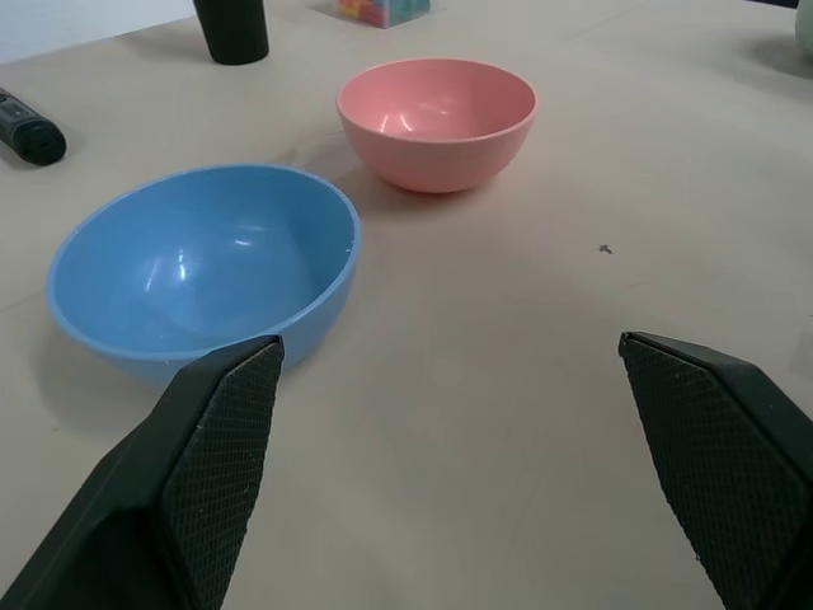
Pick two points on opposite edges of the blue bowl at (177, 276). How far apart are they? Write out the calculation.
Actual size ≈ 13.0 cm
Edges: (46, 293), (359, 254)
Size in pixels = √((359 - 46)² + (293 - 254)²) = 315 px
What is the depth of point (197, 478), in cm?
6.3
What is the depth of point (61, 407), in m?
0.232
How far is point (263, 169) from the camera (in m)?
0.274
